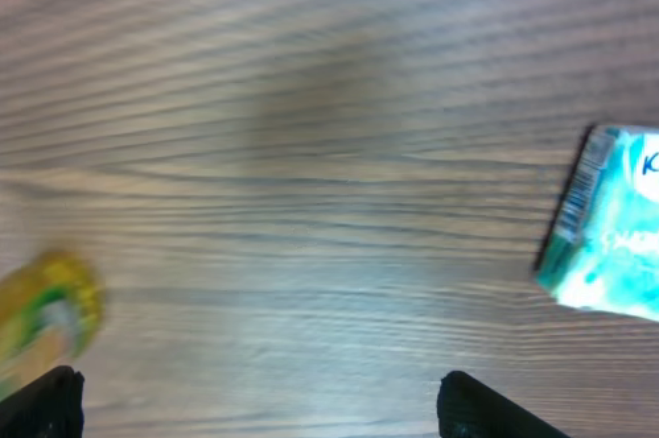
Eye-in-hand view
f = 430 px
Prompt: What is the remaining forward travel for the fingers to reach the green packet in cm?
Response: 6.9

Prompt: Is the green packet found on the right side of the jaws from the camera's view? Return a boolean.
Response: true

